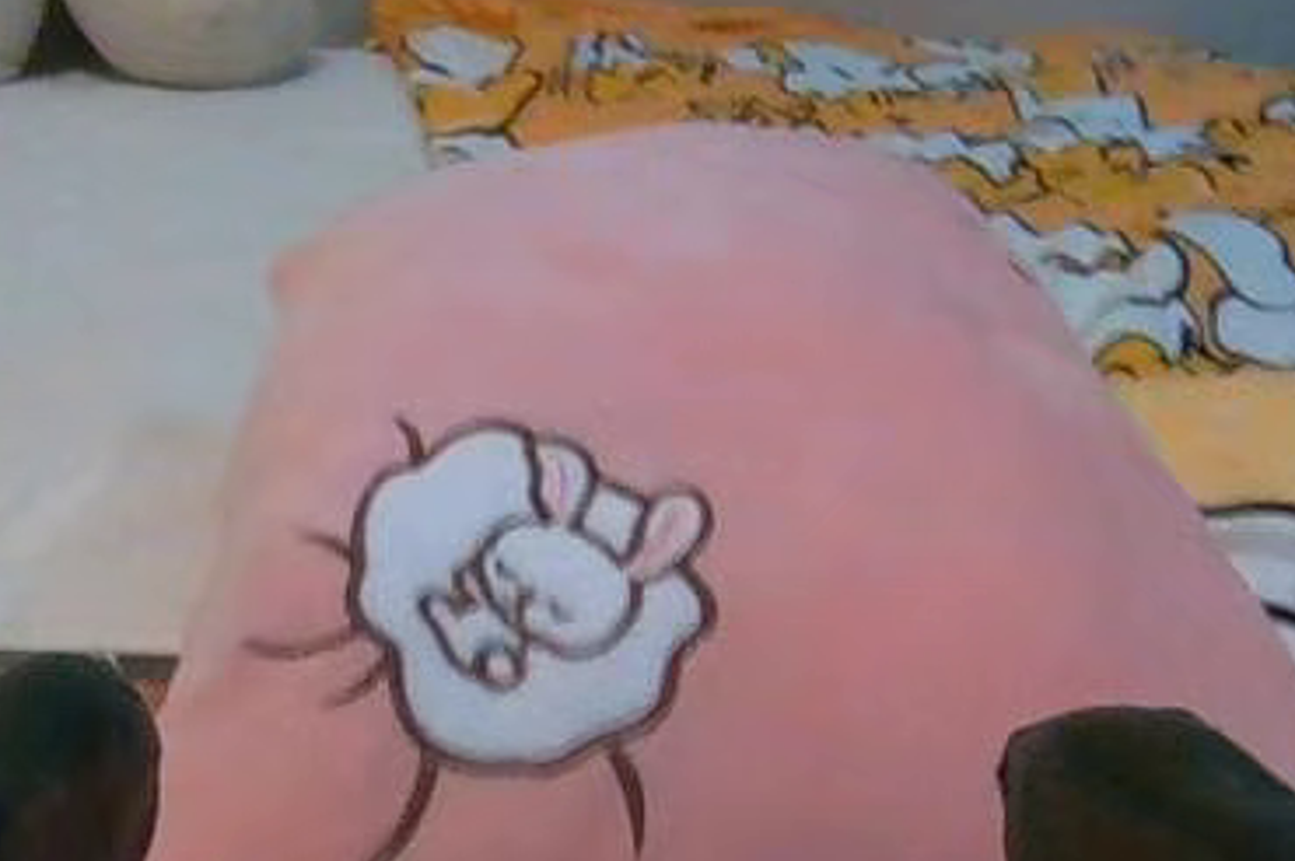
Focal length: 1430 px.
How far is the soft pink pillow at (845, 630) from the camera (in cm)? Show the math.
Actual span ~ 22.5 cm
Edges: (195, 618), (1277, 639)
Apparent span = sqrt((1277 - 195)**2 + (639 - 618)**2) = 1082 px
Depth = focal length * actual span / apparent span = 1430 * 22.5 / 1082 = 29.7 cm
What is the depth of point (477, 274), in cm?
35.8
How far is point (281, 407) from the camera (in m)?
0.339
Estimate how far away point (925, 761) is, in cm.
25.2
